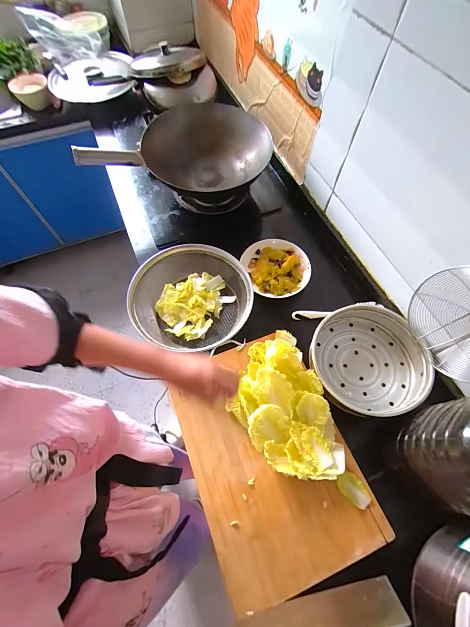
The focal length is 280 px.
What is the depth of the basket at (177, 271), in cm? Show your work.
Edge pixels: (126, 297), (254, 297)
Real span ~ 29.8 cm
Apparent span = 254 - 126 = 128 px
Distance from the camera = focal length * real span / apparent span = 280 * 29.8 / 128 = 65.2 cm
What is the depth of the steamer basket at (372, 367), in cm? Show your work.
Edge pixels: (309, 360), (432, 361)
Real span ~ 26.6 cm
Apparent span = sqrt((432 - 309)**2 + (361 - 360)**2) = 123 px
Distance from the camera = focal length * real span / apparent span = 280 * 26.6 / 123 = 60.6 cm
